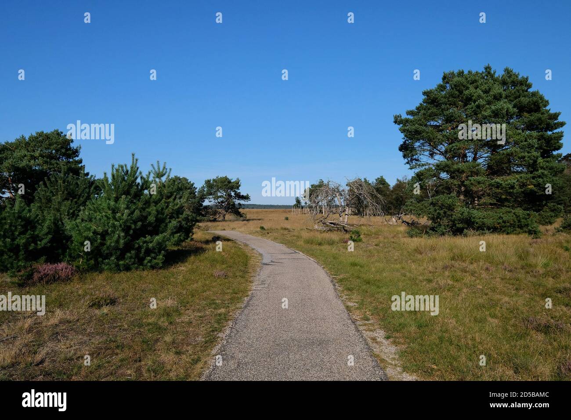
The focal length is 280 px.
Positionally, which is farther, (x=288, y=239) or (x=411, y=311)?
(x=288, y=239)

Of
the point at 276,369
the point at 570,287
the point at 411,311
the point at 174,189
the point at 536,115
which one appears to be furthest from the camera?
the point at 536,115

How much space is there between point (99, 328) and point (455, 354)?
713 cm

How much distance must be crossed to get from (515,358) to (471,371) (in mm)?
1140

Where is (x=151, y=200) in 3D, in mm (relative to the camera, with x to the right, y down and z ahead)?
(-5962, -401, 12688)

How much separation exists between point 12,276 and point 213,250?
864cm

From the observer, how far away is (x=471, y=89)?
2208cm

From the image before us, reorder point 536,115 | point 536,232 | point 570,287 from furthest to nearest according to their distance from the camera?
point 536,115 → point 536,232 → point 570,287

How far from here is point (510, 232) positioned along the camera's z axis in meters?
20.0

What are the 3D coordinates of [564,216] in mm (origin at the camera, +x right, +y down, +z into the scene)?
(22647, 552, 23094)

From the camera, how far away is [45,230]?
392 inches

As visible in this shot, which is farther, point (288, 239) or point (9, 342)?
point (288, 239)

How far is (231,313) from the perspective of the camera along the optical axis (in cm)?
730

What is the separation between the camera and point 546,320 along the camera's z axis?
647cm

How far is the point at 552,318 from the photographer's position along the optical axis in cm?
676

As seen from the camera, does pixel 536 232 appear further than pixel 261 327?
Yes

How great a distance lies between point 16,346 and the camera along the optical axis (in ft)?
16.5

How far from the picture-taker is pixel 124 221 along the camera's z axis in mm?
10758

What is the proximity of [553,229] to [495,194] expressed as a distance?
500 centimetres

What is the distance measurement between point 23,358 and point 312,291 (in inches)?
272

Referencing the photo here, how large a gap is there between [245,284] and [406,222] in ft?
77.4

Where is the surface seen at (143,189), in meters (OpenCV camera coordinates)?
(-6.33, -0.93, 12.72)

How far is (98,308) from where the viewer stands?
7473 millimetres
